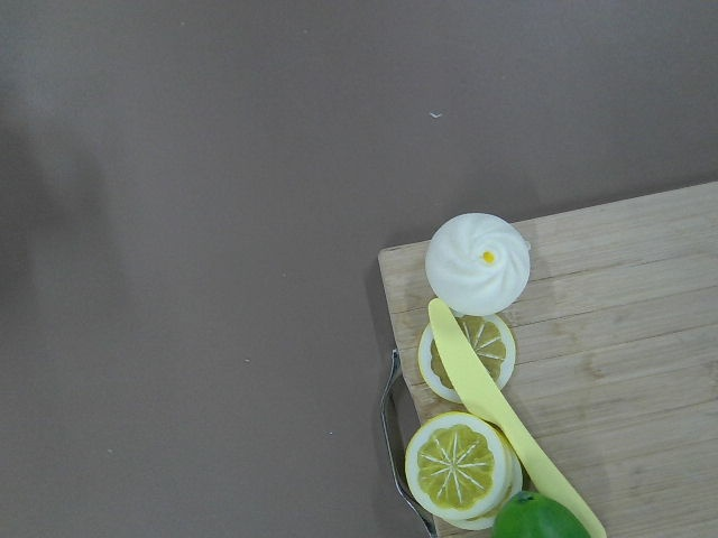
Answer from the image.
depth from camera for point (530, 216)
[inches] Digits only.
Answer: 13.3
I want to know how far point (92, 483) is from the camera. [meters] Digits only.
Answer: 0.318
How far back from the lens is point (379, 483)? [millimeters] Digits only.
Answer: 319
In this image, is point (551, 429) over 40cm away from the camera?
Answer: No
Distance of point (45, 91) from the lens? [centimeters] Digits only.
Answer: 34.3
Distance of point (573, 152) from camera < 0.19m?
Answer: No
